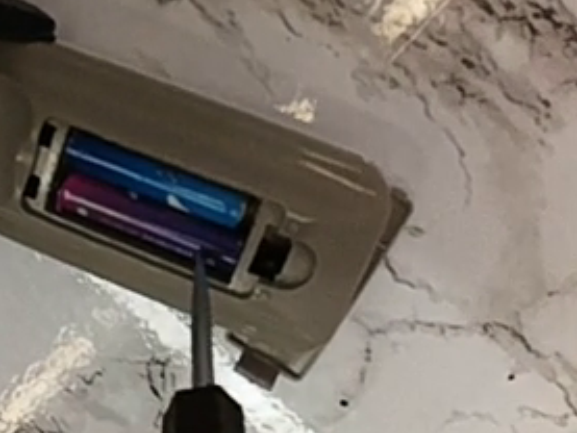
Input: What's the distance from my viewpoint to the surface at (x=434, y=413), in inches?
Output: Approx. 7.4in.
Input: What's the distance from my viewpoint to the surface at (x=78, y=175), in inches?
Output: Approx. 6.1in.
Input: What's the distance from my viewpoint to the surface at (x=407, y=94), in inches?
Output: Approx. 6.7in.
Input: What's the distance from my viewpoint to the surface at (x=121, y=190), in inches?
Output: Approx. 6.1in.
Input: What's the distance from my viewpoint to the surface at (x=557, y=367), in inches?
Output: Approx. 7.2in.
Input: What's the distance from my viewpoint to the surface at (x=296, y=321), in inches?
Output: Approx. 6.4in.
